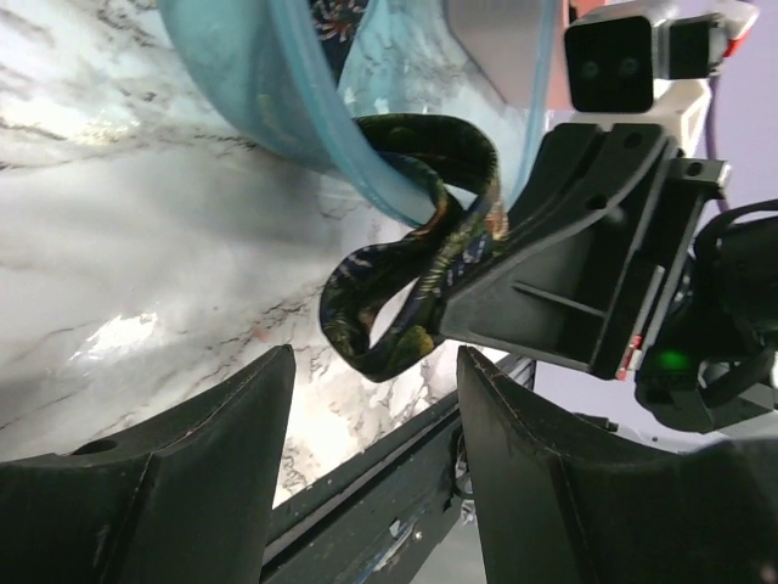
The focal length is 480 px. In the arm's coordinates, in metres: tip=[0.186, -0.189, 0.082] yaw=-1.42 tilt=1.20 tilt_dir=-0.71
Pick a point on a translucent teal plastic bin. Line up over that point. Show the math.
Translucent teal plastic bin: pixel (252, 54)
Where the gripper would land: (371, 357)
Gap right in the picture ≈ 0.031 m, after correcting for the viewing angle (in raw pixels, the point is left of the landing spot)
Gap up in the picture ≈ 0.104 m
Picture right, in the arm's axes = (cos(yaw), sin(yaw)) = (cos(-1.42), sin(-1.42)) = (0.150, -0.989)
Picture up, in the arm's axes = (-sin(yaw), cos(yaw)) = (0.989, 0.150)
Move = gap right × picture right + gap up × picture up = 0.031 × (0.150, -0.989) + 0.104 × (0.989, 0.150) = (0.108, -0.015) m
Goal = tip + move = (0.186, -0.189) + (0.108, -0.015) = (0.294, -0.204) m
Length of the move = √(0.108² + (-0.015)²) = 0.109 m
Lined up already (within 0.02 m)? 0.109 ≥ 0.02, so no
